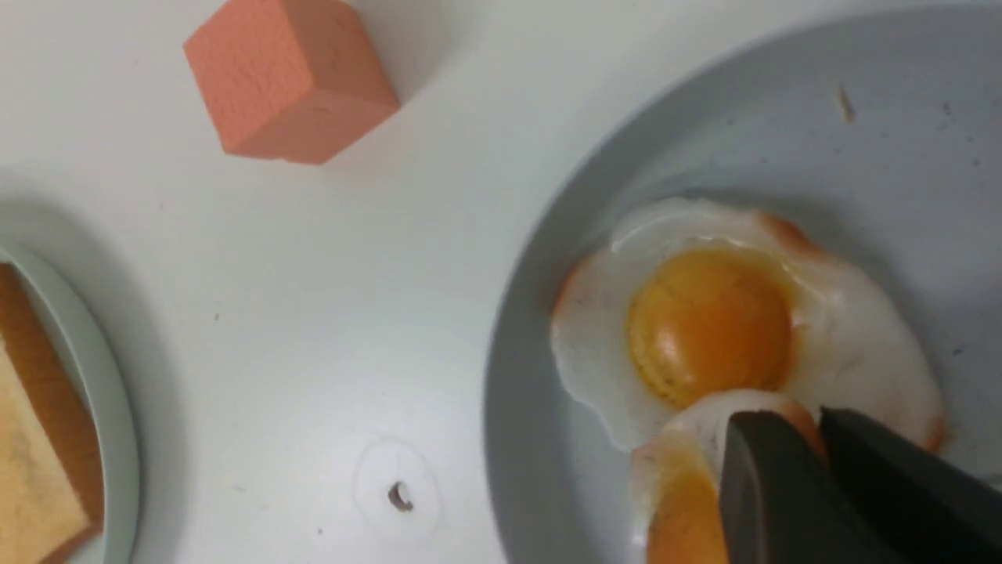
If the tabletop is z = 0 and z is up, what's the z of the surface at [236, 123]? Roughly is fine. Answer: Its height is 4 centimetres.
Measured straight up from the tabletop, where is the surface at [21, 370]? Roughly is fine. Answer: It's 2 centimetres up.
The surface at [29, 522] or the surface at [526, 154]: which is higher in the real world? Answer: The surface at [29, 522] is higher.
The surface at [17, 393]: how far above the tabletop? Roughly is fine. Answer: Its height is 2 centimetres.
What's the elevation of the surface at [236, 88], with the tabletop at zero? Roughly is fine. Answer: Its height is 4 centimetres.
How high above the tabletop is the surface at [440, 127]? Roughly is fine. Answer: Its height is 0 centimetres.
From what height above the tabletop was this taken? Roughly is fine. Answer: It's 19 centimetres up.
